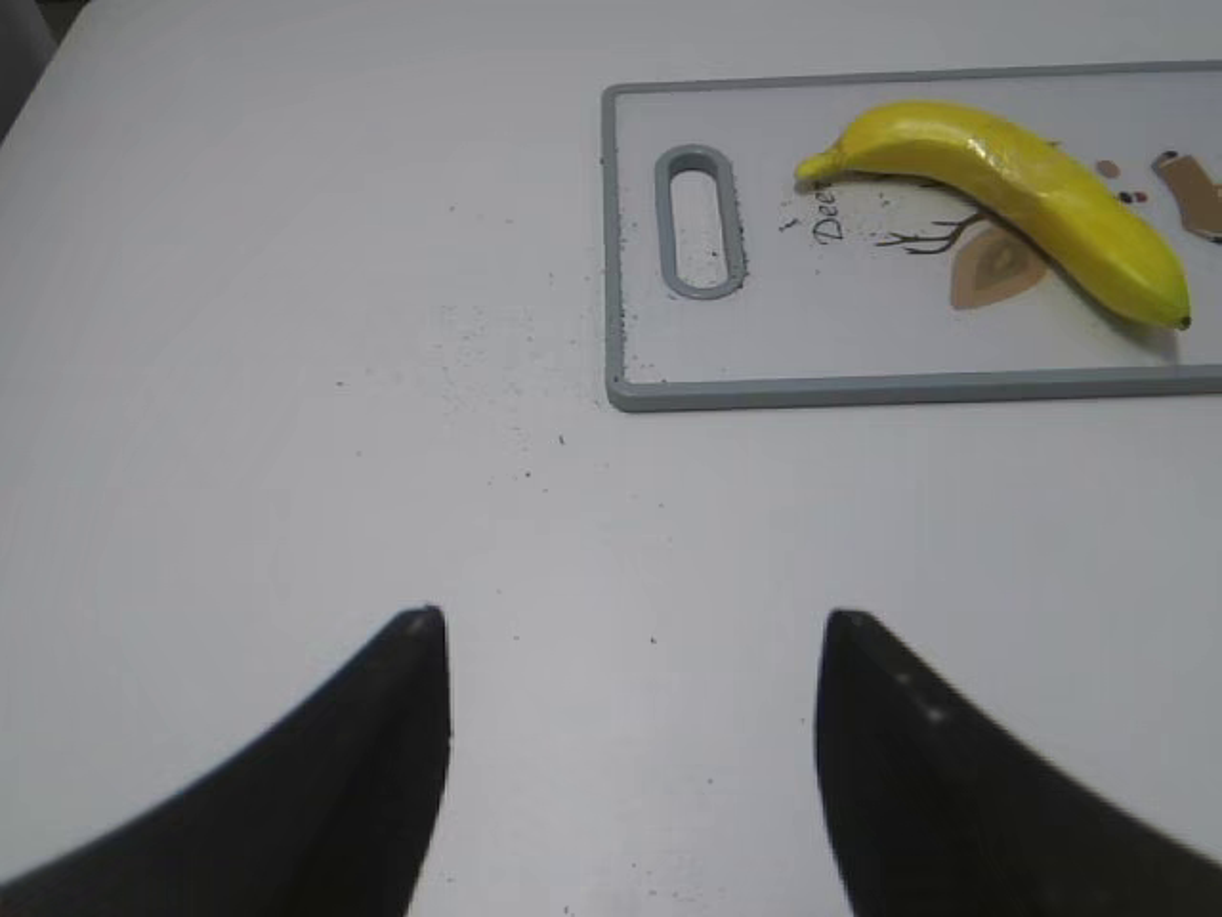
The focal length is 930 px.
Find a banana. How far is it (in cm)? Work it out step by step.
Pixel: (965, 148)
Edges: (847, 126), (1180, 266)
Size in pixels = √((1180 − 847)² + (266 − 126)²) = 361 px
True size ≈ 16.4 cm
Distance from the camera = focal length × true size / size in pixels = 930 × 16.4 / 361 = 42.2 cm
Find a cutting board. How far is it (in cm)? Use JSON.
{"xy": [854, 291], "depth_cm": 43.9}
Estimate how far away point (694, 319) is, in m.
0.437
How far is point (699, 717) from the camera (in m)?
0.330
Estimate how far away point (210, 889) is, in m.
0.063
